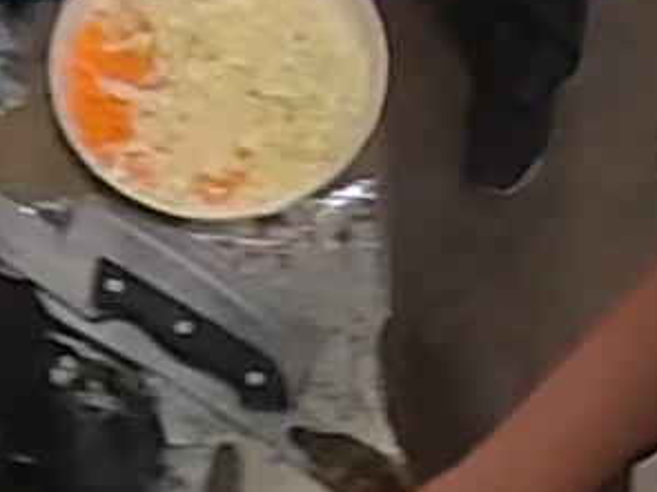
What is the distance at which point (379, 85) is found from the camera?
0.759 meters

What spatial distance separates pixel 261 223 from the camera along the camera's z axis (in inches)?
28.76

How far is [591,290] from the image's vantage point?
5.970 ft

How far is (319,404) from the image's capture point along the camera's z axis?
0.701m

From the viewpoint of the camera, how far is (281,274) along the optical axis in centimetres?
72.9

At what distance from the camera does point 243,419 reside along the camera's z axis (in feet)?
2.286

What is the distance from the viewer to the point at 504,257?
172.8 centimetres

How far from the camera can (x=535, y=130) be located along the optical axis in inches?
70.16

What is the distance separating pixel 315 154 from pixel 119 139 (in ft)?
0.375

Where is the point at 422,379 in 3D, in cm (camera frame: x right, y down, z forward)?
(12.7, 18.1, 171.6)

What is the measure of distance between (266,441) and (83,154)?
7.74 inches

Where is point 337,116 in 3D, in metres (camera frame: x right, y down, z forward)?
(0.005, -0.076, 0.745)

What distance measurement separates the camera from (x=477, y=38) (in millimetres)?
1710

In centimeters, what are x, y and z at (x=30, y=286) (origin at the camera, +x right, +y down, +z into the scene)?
(-16.6, 2.2, 69.6)

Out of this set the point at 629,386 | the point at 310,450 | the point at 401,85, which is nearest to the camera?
the point at 629,386

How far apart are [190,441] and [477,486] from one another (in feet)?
0.690

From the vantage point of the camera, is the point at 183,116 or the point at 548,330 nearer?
the point at 183,116

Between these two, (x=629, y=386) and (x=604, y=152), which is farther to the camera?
(x=604, y=152)

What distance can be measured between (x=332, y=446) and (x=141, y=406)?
11.0 centimetres

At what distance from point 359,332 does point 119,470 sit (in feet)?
0.512

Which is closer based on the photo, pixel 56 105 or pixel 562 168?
pixel 56 105

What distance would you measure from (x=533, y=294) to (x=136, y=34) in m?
1.113

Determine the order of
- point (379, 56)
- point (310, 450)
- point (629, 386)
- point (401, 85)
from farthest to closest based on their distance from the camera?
point (401, 85)
point (379, 56)
point (310, 450)
point (629, 386)
